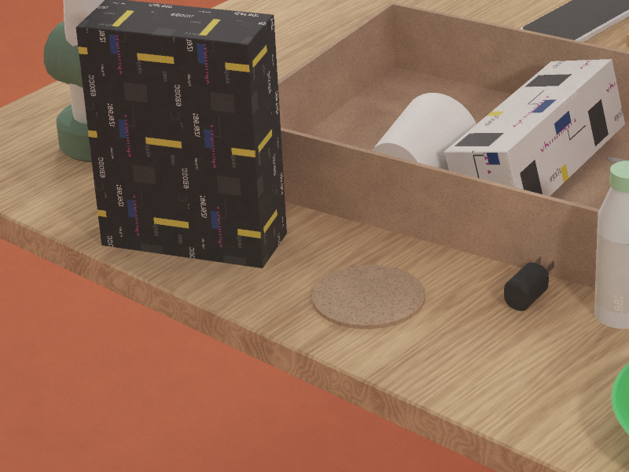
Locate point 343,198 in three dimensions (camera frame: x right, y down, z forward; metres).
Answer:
(0.027, -0.034, 1.707)

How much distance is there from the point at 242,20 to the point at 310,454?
1271 mm

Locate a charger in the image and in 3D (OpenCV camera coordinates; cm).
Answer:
(527, 285), at (17.7, 4.1, 155.6)

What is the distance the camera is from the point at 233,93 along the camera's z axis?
5.136 feet

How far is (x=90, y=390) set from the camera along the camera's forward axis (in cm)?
291.2

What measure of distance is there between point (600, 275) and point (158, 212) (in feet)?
1.30

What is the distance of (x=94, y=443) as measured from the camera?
2.79 m

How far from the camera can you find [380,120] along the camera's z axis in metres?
1.88

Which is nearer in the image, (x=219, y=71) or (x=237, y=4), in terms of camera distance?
(x=219, y=71)

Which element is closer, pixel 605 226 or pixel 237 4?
pixel 605 226

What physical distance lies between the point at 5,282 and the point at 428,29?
4.760 ft

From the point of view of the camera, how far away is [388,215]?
1.69m

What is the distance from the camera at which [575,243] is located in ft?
5.20

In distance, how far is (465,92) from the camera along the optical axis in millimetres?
1926

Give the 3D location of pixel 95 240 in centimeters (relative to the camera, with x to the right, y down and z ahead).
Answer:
(-20.0, 0.4, 170.3)

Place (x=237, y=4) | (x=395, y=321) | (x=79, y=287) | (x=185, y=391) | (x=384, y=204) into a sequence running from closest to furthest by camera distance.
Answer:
(x=395, y=321), (x=384, y=204), (x=237, y=4), (x=185, y=391), (x=79, y=287)

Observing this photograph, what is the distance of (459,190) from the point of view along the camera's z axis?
1628mm

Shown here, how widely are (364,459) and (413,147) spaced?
3.684 ft
